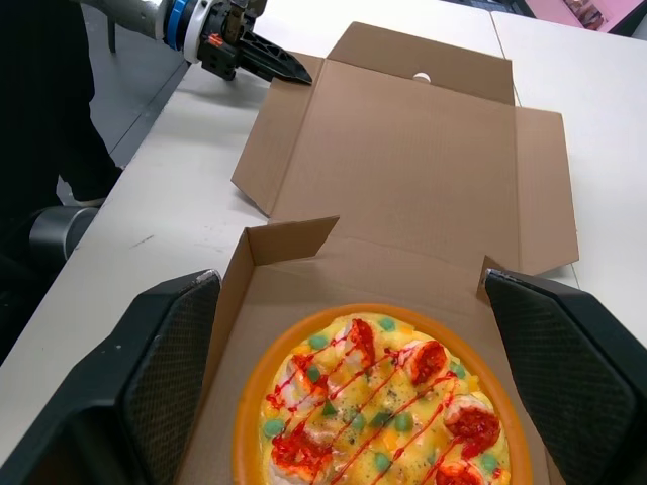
Q1. closest to cam between the point at (337, 440) and the point at (377, 109)?
A1. The point at (337, 440) is in front.

Q2. I'm trying to figure out if the point at (443, 401) or the point at (426, 224) is closer to the camera. Which?
A2. The point at (443, 401) is in front.

Q3. How far is the point at (409, 260) from me, looking through this camera (metres)? Roughly is fine.
A3. It's roughly 0.32 m from the lens.

